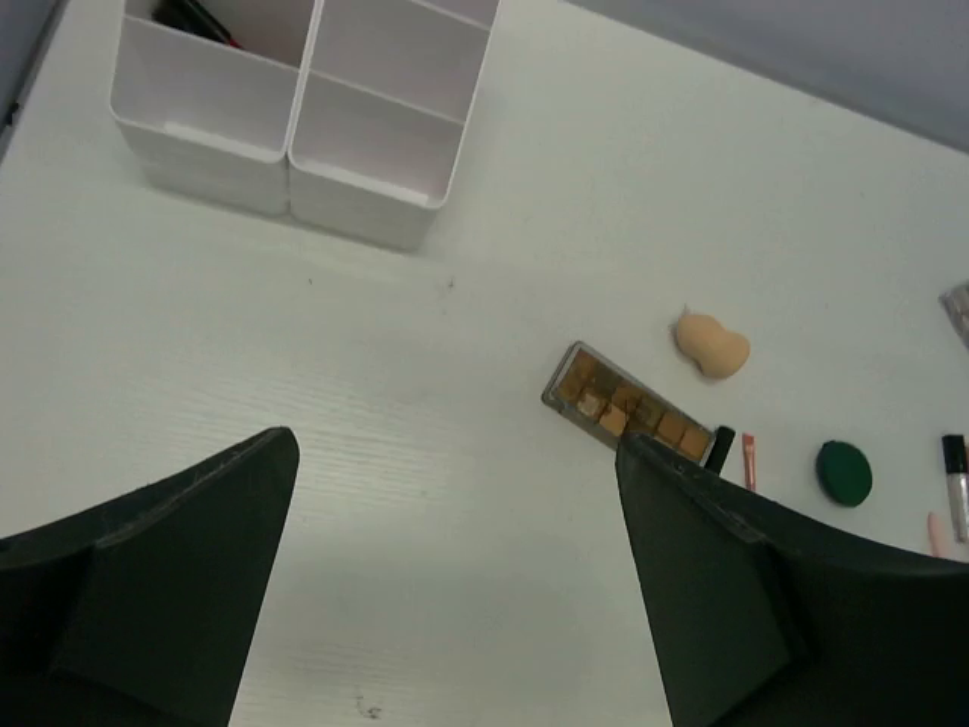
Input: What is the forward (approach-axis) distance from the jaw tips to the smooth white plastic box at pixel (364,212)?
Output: Around 23.0 cm forward.
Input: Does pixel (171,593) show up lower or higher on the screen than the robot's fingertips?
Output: In the picture, pixel (171,593) appears lower than the robot's fingertips.
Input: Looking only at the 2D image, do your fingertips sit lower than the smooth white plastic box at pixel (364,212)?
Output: Yes.
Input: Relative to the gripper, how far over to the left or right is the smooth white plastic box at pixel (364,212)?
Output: For the smooth white plastic box at pixel (364,212): 6.8 cm left.
